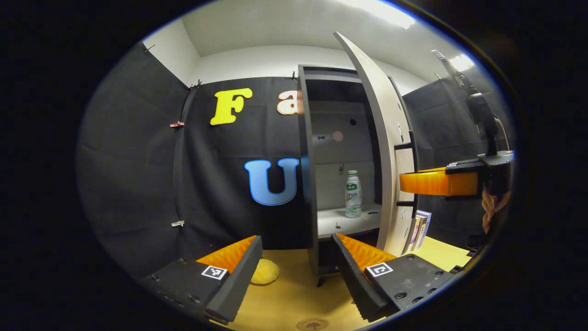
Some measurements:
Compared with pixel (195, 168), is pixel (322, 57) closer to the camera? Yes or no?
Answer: No
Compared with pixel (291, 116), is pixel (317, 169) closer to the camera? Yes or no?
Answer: Yes
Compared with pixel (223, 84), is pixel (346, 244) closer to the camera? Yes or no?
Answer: Yes
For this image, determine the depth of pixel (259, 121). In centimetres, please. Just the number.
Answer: 87.3
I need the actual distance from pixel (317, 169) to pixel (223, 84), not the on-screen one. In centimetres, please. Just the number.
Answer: 96.9
